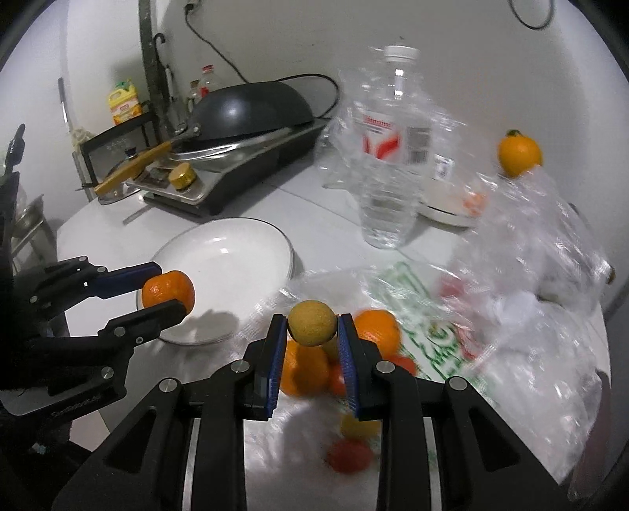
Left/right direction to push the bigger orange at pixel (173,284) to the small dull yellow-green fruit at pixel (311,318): right.
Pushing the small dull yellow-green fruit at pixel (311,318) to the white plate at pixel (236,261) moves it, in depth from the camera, farther
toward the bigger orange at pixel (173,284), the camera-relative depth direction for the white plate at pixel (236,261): closer
